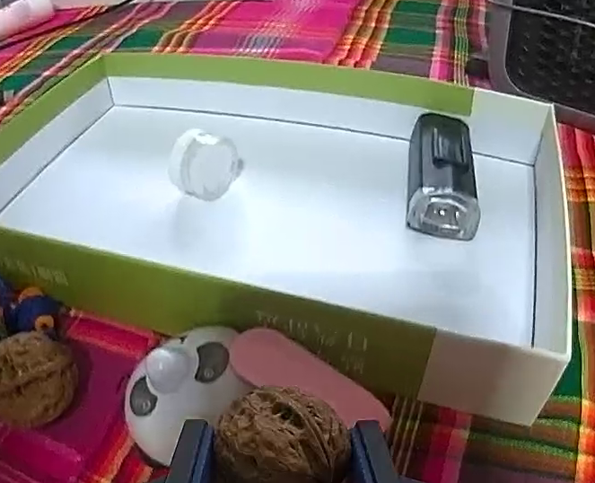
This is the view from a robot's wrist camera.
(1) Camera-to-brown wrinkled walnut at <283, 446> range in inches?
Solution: About 4.0 inches from the camera.
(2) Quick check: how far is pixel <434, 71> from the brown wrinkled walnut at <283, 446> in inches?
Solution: approx 11.0 inches
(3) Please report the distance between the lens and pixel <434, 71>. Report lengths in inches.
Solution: 12.8 inches, roughly.
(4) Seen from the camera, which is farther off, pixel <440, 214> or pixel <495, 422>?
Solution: I think pixel <440, 214>.
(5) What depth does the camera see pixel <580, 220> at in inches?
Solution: Close to 8.8 inches.
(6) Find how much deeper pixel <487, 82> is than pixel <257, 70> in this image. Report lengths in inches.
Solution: About 2.2 inches.
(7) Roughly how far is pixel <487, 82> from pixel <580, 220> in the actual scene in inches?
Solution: Somewhere around 5.3 inches.
